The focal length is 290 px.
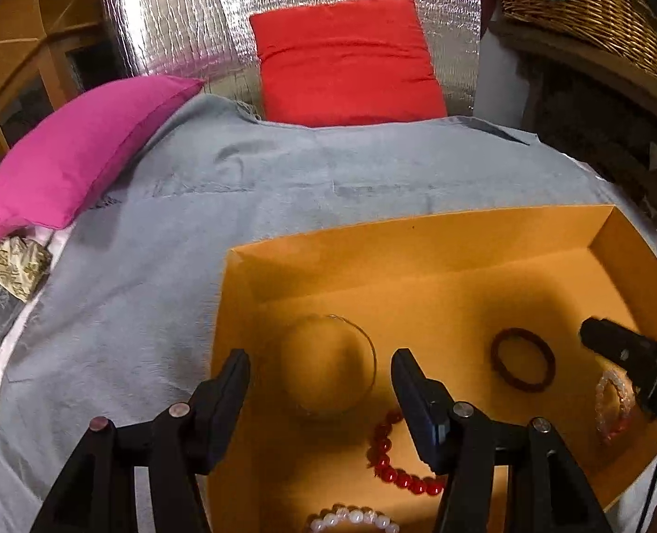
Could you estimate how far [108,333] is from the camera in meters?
0.21

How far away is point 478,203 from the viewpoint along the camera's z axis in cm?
27.5

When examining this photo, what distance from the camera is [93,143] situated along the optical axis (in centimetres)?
23.6

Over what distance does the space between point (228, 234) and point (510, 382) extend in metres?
0.28

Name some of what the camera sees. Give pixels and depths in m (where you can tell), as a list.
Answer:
- orange box (412,235): 0.182 m
- dark maroon bangle (523,366)
- red bead bracelet (400,459)
- thin metal bangle (328,366)

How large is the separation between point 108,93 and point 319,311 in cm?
47.4

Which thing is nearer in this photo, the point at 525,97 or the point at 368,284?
the point at 368,284

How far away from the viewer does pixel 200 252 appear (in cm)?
26.8

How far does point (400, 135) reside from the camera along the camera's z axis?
41.7 cm

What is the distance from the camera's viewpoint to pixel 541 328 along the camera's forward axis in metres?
0.17

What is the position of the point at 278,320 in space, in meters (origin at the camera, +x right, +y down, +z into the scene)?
(-0.036, 0.039, 0.202)

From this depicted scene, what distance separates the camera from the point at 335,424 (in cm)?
14.9

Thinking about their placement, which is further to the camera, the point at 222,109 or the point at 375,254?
the point at 222,109

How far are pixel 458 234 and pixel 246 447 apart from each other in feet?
0.63

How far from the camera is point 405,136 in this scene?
0.41 metres

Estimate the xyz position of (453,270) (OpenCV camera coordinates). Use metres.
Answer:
(0.098, 0.002, 0.210)

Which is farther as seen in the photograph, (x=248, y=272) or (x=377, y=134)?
(x=377, y=134)

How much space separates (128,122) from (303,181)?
0.26 metres
